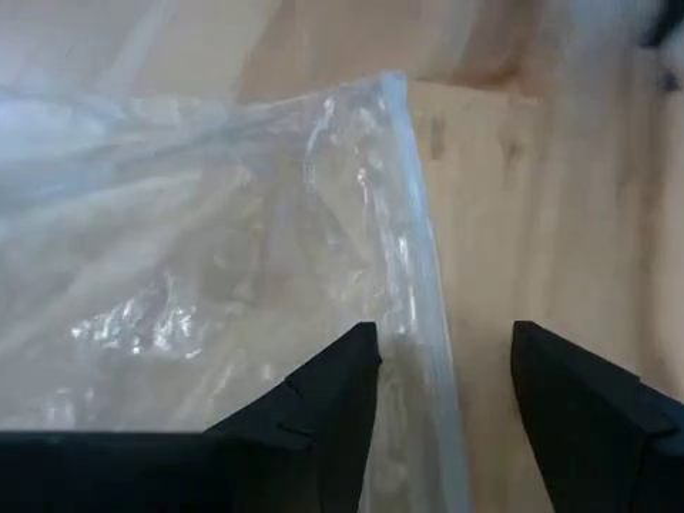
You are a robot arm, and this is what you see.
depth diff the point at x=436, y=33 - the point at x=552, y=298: 3.8 centimetres
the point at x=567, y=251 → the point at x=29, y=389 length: 13.8 centimetres
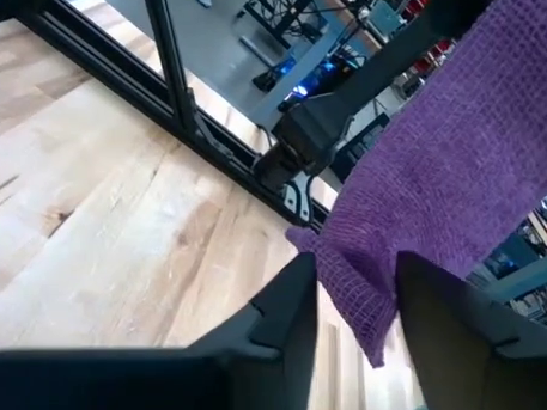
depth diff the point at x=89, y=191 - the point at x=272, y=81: -233.2 centimetres
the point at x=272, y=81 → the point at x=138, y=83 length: 231.3 centimetres
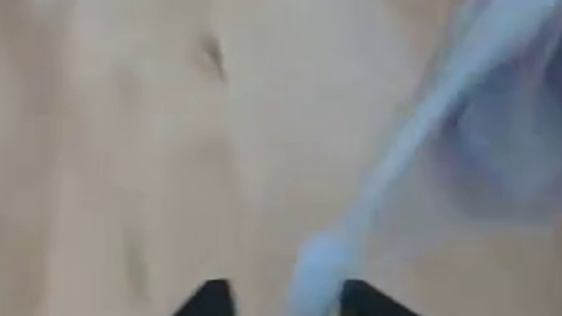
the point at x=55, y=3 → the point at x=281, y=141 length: 21.7 centimetres
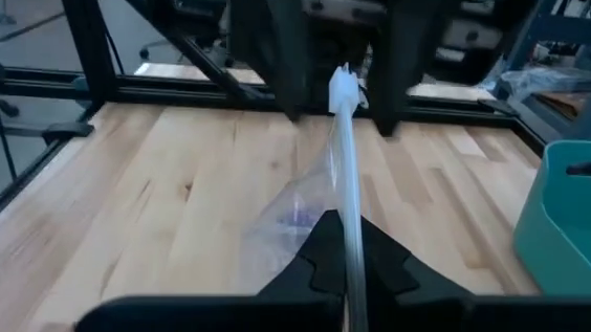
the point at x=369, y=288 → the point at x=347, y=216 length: 2.6 centimetres
